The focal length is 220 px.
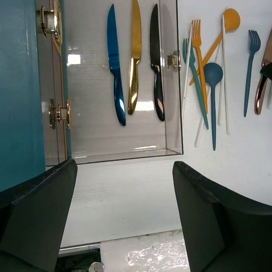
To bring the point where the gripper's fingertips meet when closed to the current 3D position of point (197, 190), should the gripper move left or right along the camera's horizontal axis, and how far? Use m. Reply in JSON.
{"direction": "right", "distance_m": 0.034}

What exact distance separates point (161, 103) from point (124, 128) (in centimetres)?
8.5

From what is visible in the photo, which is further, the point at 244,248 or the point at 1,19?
the point at 1,19

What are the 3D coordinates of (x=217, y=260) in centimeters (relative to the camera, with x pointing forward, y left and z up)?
(7.6, -2.8, -4.3)

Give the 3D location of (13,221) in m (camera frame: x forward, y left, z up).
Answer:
(0.071, 0.040, -0.028)

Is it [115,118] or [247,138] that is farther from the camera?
[247,138]

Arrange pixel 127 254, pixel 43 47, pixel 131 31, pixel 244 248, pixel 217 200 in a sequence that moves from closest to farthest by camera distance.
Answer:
pixel 244 248
pixel 217 200
pixel 43 47
pixel 131 31
pixel 127 254

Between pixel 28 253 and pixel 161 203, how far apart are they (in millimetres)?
385

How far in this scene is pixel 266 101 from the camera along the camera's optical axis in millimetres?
474

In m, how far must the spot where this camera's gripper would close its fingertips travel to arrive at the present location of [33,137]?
0.08

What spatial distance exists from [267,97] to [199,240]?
476mm

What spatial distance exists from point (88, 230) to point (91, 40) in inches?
13.93

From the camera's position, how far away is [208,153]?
45.7 cm

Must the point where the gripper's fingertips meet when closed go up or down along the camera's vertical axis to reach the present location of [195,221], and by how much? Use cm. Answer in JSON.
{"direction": "down", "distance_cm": 1.9}

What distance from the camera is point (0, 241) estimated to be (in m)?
0.07

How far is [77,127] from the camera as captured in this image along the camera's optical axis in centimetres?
40.2

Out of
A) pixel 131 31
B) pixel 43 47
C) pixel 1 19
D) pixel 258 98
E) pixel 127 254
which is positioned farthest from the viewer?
pixel 258 98

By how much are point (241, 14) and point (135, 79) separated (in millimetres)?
257

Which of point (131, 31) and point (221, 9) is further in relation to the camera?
point (221, 9)

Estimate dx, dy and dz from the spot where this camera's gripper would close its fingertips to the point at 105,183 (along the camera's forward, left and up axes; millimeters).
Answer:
(270, 51, -72)

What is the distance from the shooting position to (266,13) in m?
0.46

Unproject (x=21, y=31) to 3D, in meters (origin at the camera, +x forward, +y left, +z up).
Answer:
(0.166, 0.087, 0.079)

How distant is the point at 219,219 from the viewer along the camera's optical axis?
7.2cm

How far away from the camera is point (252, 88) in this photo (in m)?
0.47

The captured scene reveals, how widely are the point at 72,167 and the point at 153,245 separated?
1.225 ft

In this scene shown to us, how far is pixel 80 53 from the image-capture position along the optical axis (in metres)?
0.39

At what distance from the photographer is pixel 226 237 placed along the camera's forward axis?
0.219ft
